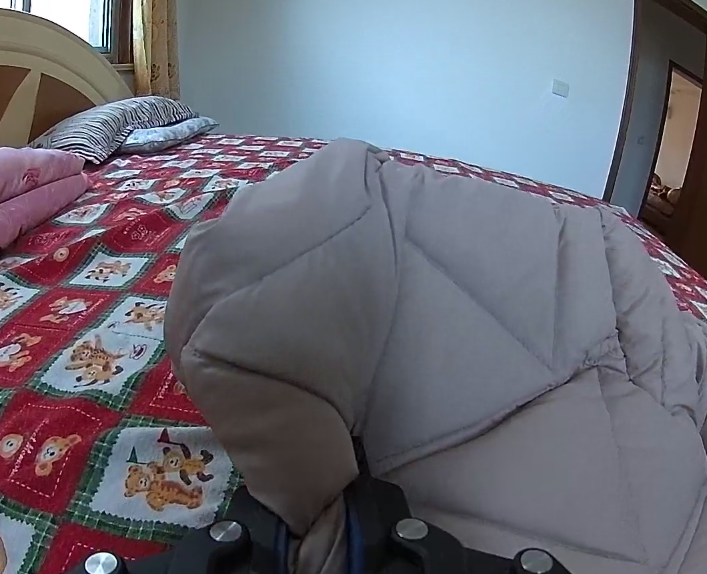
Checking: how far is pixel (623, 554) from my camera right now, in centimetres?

7.6 cm

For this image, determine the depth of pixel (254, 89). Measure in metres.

2.067 m

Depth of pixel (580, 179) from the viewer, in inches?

84.9 in

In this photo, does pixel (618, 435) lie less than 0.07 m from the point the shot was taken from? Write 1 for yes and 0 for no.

0

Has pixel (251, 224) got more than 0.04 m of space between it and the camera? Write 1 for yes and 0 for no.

1

